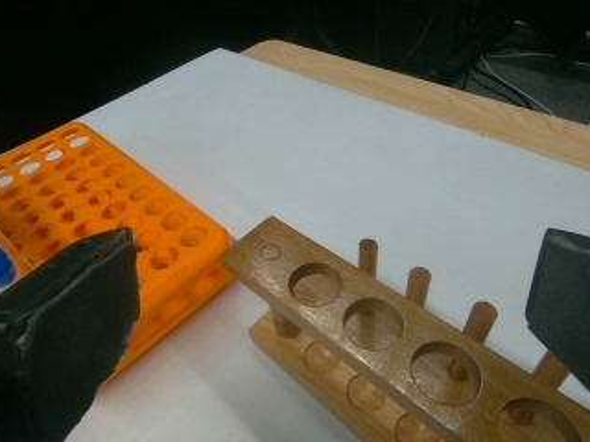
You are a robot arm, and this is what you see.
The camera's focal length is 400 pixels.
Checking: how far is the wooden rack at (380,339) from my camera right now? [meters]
Around 0.159 meters.
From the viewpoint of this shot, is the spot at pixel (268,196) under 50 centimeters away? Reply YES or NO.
YES
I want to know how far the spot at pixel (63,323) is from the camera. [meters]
Its depth is about 0.061 meters.
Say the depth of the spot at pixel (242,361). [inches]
Roughly 9.5 inches.
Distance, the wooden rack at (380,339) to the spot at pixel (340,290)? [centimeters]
approx 2.9 centimeters
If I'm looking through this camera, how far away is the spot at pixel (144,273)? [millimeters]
Around 234 millimeters.
